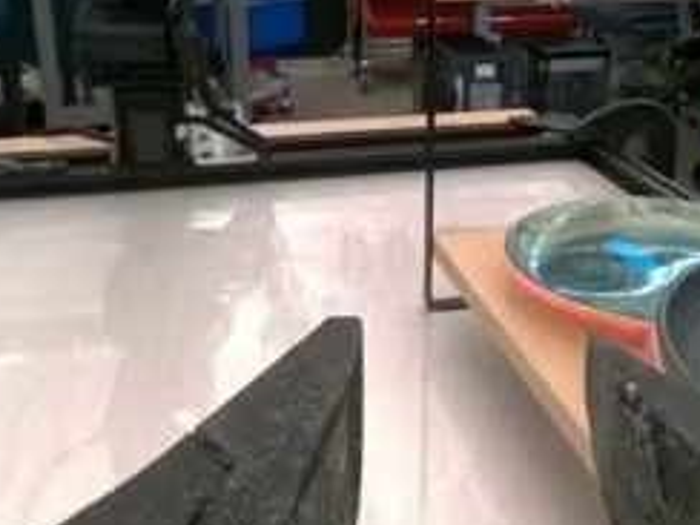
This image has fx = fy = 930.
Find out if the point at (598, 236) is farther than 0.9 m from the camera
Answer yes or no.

no

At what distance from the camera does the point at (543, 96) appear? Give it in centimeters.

The camera is 292 cm from the point at (543, 96).

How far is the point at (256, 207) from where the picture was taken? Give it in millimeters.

Roughly 674 mm from the viewpoint.

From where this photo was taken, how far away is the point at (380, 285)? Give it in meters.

That's 0.56 m.

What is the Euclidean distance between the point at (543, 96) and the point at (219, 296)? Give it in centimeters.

My estimate is 253 cm.

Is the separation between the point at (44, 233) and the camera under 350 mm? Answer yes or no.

no

